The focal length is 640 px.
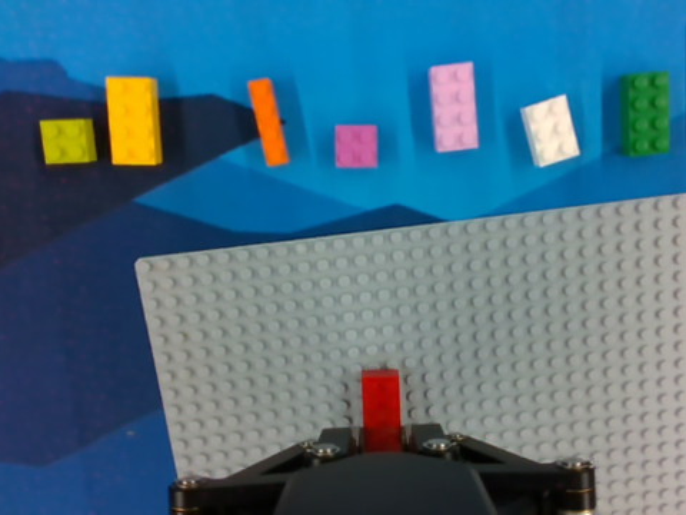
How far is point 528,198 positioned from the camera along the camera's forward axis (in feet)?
0.870

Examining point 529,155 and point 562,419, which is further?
point 562,419

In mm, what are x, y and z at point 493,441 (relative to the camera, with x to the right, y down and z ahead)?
(68, 82, 285)

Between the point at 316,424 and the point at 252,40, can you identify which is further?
the point at 316,424

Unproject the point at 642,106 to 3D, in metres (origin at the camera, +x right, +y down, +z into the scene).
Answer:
(0.117, -0.059, 0.246)

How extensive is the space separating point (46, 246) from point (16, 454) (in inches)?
3.72

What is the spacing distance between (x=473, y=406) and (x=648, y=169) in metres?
0.125

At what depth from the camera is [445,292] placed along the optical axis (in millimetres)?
272

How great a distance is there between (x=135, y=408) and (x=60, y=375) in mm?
33

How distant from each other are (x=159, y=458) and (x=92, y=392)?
41mm

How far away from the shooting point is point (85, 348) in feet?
0.919

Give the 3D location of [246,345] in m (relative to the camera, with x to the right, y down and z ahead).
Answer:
(-0.041, 0.037, 0.278)

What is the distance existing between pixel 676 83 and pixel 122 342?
25.2 centimetres

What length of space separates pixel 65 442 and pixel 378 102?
19.8 centimetres

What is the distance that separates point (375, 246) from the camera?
0.881 feet

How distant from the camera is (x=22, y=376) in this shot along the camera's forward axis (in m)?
0.283

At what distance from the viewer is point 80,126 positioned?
0.251 meters

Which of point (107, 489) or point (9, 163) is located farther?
point (107, 489)

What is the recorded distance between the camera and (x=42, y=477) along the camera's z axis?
0.961 ft

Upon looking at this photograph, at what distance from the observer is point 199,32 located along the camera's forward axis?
25.3cm

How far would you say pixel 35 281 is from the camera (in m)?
0.274
